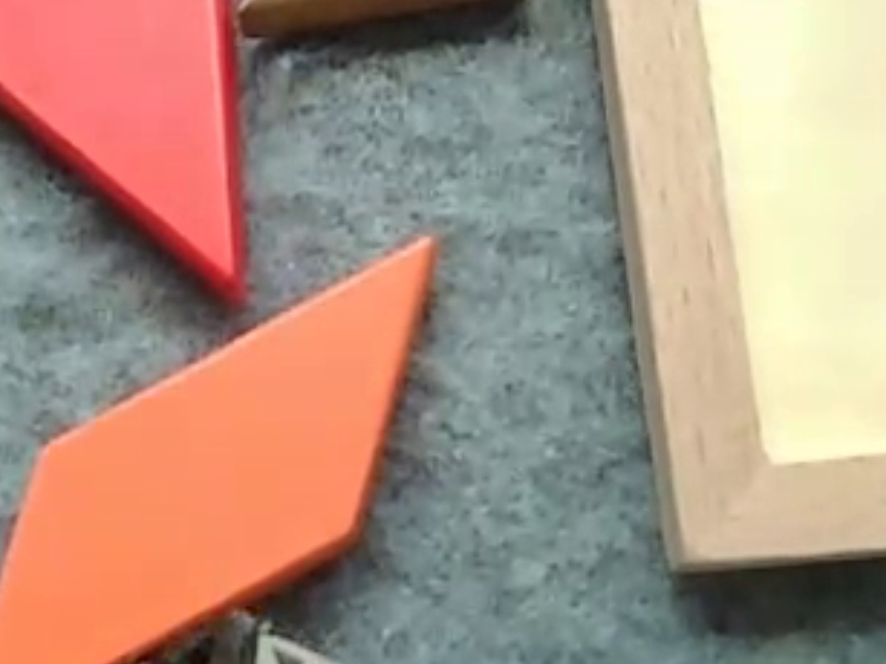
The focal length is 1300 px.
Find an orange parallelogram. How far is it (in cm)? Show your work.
Position in the image: (174, 509)
Opposite edges: (136, 397), (248, 599)
Size in the image = √((248 − 136)² + (599 − 397)²) = 231 px
Physical size ≈ 2.5 cm
Distance = focal length × physical size ÷ size in the image = 1300 × 2.5 ÷ 231 = 14.1 cm
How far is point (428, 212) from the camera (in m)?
0.151
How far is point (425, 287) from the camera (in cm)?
14.2
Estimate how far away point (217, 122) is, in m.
0.146
